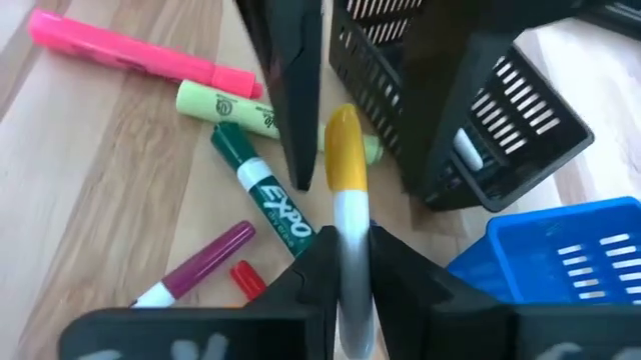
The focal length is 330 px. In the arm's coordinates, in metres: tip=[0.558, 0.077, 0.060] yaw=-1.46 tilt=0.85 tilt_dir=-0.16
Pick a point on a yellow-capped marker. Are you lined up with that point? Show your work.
Yellow-capped marker: pixel (344, 136)
Where the gripper would land if lowered straight down: (354, 237)
Error right in the image: about -0.008 m
Error up in the image: about 0.031 m
Image right, in the arm's axes = (cos(yaw), sin(yaw)) = (cos(-1.46), sin(-1.46)) = (0.111, -0.994)
Image up, in the arm's axes = (-sin(yaw), cos(yaw)) = (0.994, 0.111)
Move = error right * image right + error up * image up = -0.008 * (0.111, -0.994) + 0.031 * (0.994, 0.111) = (0.030, 0.011) m
New position = tip + move = (0.558, 0.077) + (0.030, 0.011) = (0.588, 0.088) m
Length of the move = sqrt(0.030^2 + 0.011^2) = 0.032 m
Lined up (within 0.02 m)? 0.032 >= 0.02, so no
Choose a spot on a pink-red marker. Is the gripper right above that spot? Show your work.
Pink-red marker: pixel (65, 35)
Where the gripper would land if lowered straight down: (354, 237)
Error right in the image: about -0.136 m
Error up in the image: about 0.111 m
Image right, in the arm's axes = (cos(yaw), sin(yaw)) = (cos(-1.46), sin(-1.46)) = (0.111, -0.994)
Image up, in the arm's axes = (-sin(yaw), cos(yaw)) = (0.994, 0.111)
Move = error right * image right + error up * image up = -0.136 * (0.111, -0.994) + 0.111 * (0.994, 0.111) = (0.095, 0.148) m
New position = tip + move = (0.558, 0.077) + (0.095, 0.148) = (0.653, 0.225) m
Length of the move = sqrt(0.095^2 + 0.148^2) = 0.176 m
Lined up (within 0.02 m)? 0.176 >= 0.02, so no
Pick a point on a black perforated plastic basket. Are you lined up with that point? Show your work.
Black perforated plastic basket: pixel (528, 134)
Where the gripper would land if lowered straight down: (354, 237)
Error right in the image: about 0.150 m
Error up in the image: about 0.098 m
Image right, in the arm's axes = (cos(yaw), sin(yaw)) = (cos(-1.46), sin(-1.46)) = (0.111, -0.994)
Image up, in the arm's axes = (-sin(yaw), cos(yaw)) = (0.994, 0.111)
Move = error right * image right + error up * image up = 0.150 * (0.111, -0.994) + 0.098 * (0.994, 0.111) = (0.114, -0.138) m
New position = tip + move = (0.558, 0.077) + (0.114, -0.138) = (0.672, -0.061) m
Length of the move = sqrt(0.114^2 + (-0.138)^2) = 0.179 m
Lined up (within 0.02 m)? 0.179 >= 0.02, so no
